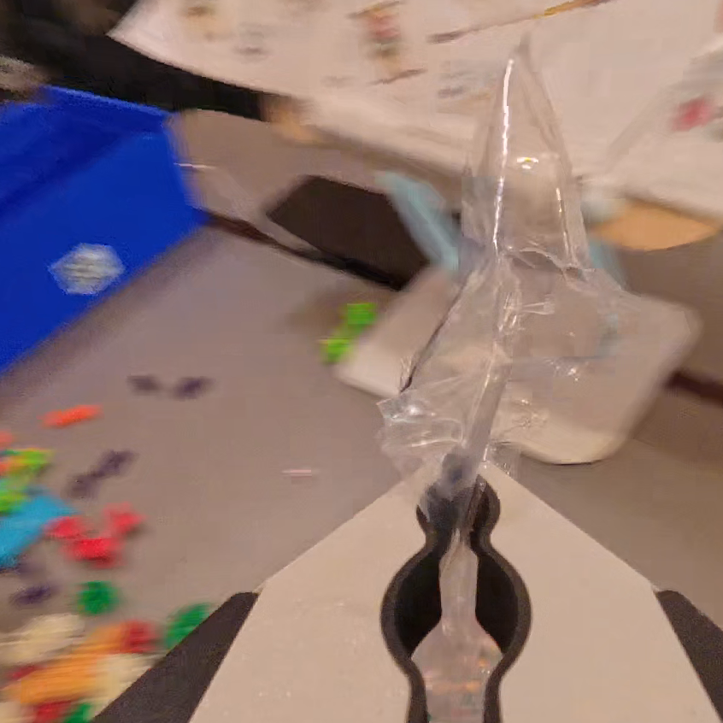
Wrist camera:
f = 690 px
Can you tell me which is farther away, the spot at <682, 239> or the spot at <43, 230>?
(A) the spot at <682, 239>
(B) the spot at <43, 230>
B
farther from camera: the spot at <669, 484> or the spot at <649, 589>?
(A) the spot at <669, 484>
(B) the spot at <649, 589>
A
I want to know how far the spot at <669, 484> is from the spot at <682, 239>.
(A) 0.160 meters
(B) 0.358 meters
(C) 0.239 meters
A
Measure how far the spot at <649, 589> and the spot at <43, 230> are from each other.
(A) 1.163 meters
(B) 0.663 meters
B
